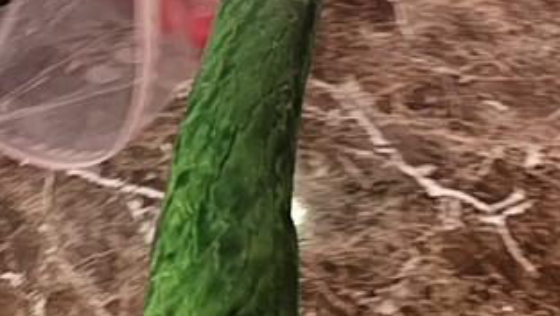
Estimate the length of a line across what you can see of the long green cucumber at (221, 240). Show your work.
True span ≈ 2.3 cm
Edge pixels: (155, 234), (296, 247)
Apparent span = √((296 − 155)² + (247 − 234)²) = 142 px
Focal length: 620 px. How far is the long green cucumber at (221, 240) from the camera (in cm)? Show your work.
Distance from the camera = focal length × true span / apparent span = 620 × 2.3 / 142 = 10.0 cm
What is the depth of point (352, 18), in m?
0.471
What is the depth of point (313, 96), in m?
0.462
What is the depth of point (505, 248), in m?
0.354
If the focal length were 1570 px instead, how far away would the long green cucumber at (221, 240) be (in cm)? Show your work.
Distance from the camera = focal length × true span / apparent span = 1570 × 2.3 / 142 = 25.4 cm
